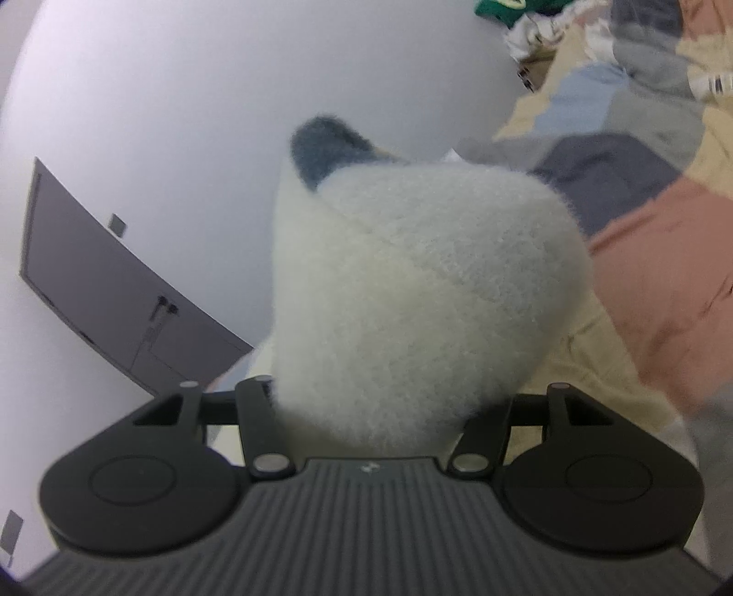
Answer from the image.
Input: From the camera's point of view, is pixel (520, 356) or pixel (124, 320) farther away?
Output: Pixel (124, 320).
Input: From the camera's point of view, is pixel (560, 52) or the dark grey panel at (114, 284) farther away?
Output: The dark grey panel at (114, 284).
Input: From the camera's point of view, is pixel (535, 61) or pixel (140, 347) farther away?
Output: Pixel (140, 347).
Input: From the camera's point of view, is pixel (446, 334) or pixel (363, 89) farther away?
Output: Pixel (363, 89).
